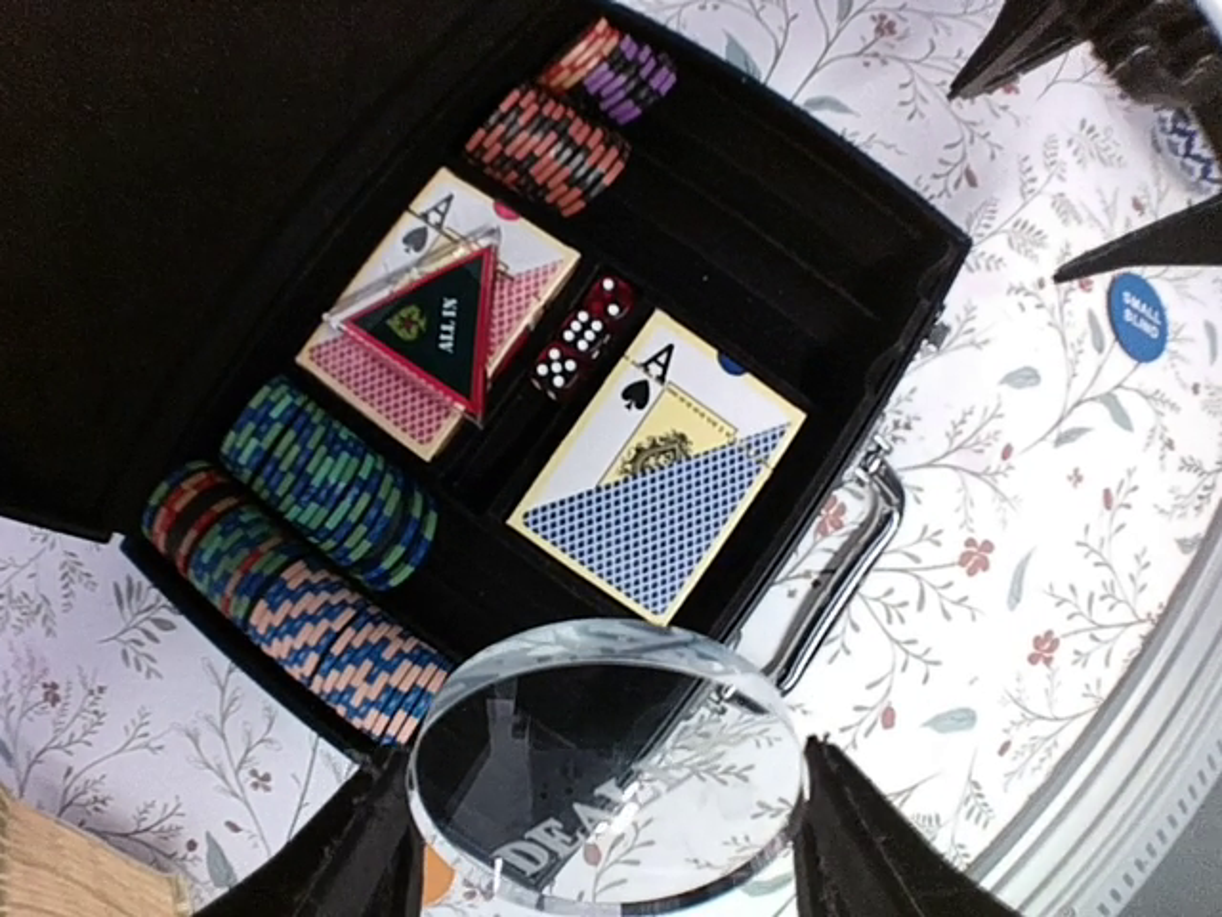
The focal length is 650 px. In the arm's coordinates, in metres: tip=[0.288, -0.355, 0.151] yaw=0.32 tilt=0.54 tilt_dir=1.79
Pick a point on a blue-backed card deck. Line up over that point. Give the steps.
Blue-backed card deck: at (669, 457)
Spot straight below the gripper: (607, 779)
Offset right in the image ≈ 0.028 m
Offset up in the image ≈ 0.060 m
Image right, in the arm's axes = (cos(yaw), sin(yaw)) = (cos(0.32), sin(0.32)) = (0.949, 0.315)
Image up, in the arm's axes = (-sin(yaw), cos(yaw)) = (-0.315, 0.949)
Move = offset right * image right + offset up * image up = 0.028 * (0.949, 0.315) + 0.060 * (-0.315, 0.949) = (0.008, 0.066) m
New position = tip + move = (0.288, -0.355) + (0.008, 0.066) = (0.296, -0.289) m
Distance to move = sqrt(0.008^2 + 0.066^2) = 0.066 m
Already lined up (within 0.02 m)? 0.066 >= 0.02, so no
